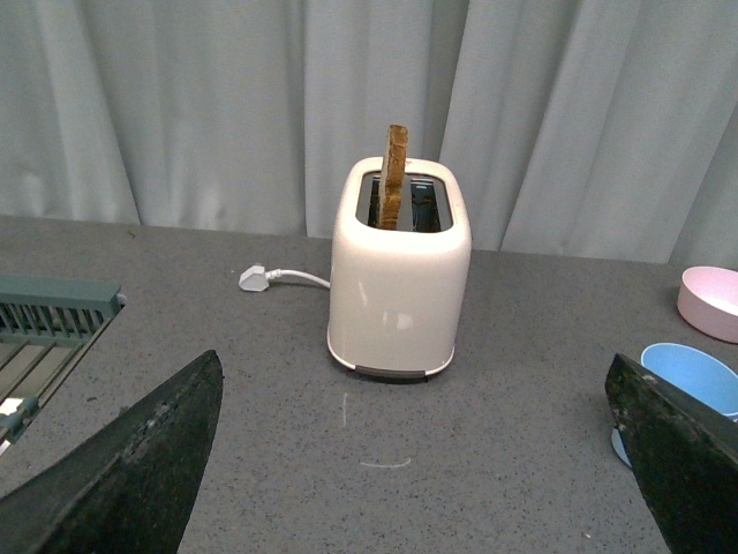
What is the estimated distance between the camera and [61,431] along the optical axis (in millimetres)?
411

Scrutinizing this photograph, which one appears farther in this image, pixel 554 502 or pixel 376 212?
pixel 376 212

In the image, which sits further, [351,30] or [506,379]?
[351,30]

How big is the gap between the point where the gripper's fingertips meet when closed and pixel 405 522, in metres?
0.306

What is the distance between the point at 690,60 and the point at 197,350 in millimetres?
677

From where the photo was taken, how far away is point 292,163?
0.679 m

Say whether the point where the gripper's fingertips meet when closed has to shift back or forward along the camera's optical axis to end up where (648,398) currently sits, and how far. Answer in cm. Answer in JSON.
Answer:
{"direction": "back", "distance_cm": 1.7}

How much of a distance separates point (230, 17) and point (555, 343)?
1.844ft

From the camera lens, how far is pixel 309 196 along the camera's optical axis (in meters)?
0.696

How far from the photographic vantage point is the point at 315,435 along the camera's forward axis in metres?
0.420

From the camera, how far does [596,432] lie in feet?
1.436

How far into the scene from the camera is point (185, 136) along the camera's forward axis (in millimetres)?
671

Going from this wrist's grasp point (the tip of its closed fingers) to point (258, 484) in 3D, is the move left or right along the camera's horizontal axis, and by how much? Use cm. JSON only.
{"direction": "left", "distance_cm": 10.0}

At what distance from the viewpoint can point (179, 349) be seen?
50.8 cm

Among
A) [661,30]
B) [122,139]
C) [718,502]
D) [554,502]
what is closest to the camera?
[718,502]

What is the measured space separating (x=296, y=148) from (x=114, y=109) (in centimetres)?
26.2

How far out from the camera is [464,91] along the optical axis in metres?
0.587

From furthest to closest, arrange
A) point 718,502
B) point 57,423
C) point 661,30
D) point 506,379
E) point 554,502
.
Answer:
point 661,30, point 506,379, point 57,423, point 554,502, point 718,502

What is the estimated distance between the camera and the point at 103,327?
534 millimetres

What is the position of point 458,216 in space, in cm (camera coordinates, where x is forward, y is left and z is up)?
(43.7, -8.5, 6.4)

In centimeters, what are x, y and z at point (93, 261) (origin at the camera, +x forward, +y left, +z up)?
(65.2, 39.1, 3.2)

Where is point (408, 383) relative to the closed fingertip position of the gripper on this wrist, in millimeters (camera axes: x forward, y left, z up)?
(379, -32, -86)

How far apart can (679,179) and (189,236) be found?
72.7 centimetres

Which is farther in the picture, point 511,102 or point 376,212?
point 511,102

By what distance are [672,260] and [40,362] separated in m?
0.896

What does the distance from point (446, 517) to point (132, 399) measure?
312 mm

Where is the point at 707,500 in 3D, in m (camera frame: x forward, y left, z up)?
(0.073, -0.054, -0.035)
